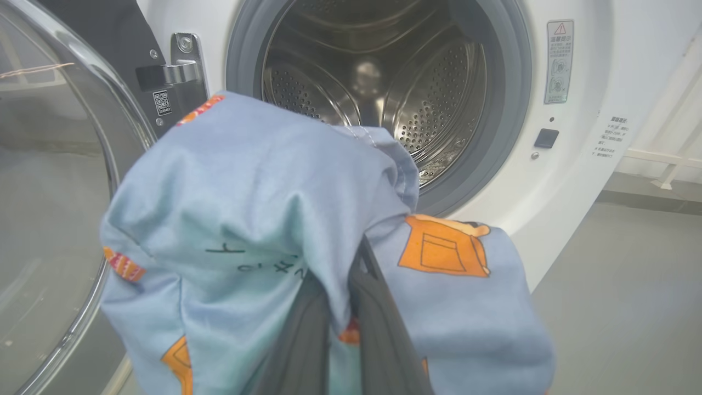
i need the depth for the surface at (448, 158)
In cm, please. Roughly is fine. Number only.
37
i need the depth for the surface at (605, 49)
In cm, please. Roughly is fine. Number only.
24
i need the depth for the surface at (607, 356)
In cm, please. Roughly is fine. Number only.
55
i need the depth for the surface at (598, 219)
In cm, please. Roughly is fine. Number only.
103
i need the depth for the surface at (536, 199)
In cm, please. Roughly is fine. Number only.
34
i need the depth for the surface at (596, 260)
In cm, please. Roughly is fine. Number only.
83
